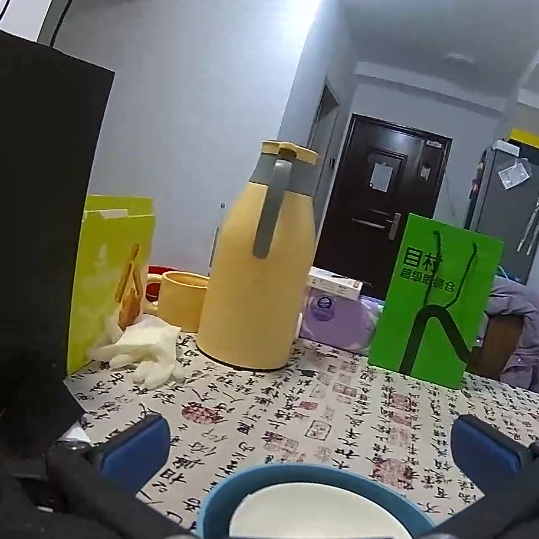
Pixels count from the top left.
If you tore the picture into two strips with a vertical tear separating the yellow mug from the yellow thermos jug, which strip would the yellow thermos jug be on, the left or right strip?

right

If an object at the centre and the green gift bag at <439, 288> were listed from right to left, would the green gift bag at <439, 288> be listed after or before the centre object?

before

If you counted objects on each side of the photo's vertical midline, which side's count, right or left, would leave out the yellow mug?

right

